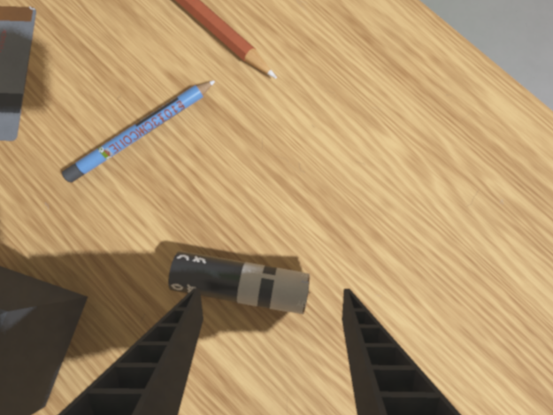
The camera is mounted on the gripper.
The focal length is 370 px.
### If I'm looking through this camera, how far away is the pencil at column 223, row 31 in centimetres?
21 cm

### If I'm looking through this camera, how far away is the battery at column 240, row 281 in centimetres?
18 cm

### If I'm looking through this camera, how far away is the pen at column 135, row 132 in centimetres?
21 cm

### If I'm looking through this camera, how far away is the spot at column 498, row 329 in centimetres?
20 cm

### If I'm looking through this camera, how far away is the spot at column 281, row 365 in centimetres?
20 cm

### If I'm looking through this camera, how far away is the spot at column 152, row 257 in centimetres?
21 cm

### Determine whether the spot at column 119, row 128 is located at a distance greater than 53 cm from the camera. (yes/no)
no

